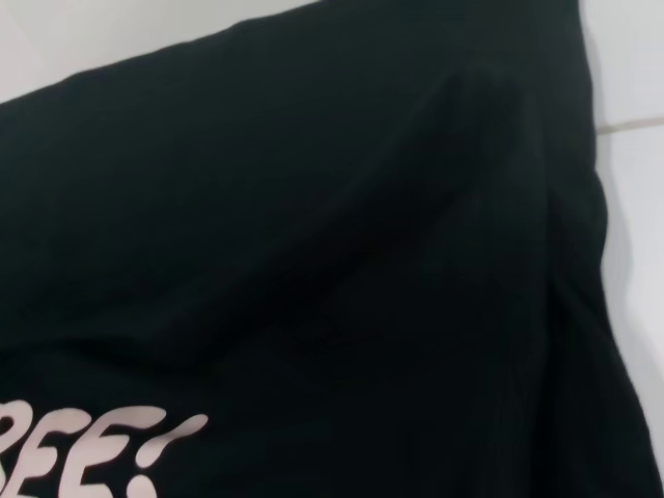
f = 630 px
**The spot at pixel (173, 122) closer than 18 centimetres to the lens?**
no

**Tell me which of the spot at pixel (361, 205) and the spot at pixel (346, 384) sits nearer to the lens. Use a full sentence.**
Comparing the spot at pixel (361, 205) and the spot at pixel (346, 384), the smaller distance from the camera belongs to the spot at pixel (346, 384).

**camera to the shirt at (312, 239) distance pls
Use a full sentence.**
The distance from the camera to the shirt at (312, 239) is 28.8 centimetres.

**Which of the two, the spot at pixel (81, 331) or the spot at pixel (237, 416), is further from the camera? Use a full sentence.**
Between the spot at pixel (237, 416) and the spot at pixel (81, 331), the one that lies farther from the camera is the spot at pixel (81, 331).

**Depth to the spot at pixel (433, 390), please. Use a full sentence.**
In camera coordinates, the spot at pixel (433, 390) has a depth of 23.2 centimetres.

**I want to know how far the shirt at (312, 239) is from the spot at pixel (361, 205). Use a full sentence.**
The shirt at (312, 239) and the spot at pixel (361, 205) are 2.7 centimetres apart.

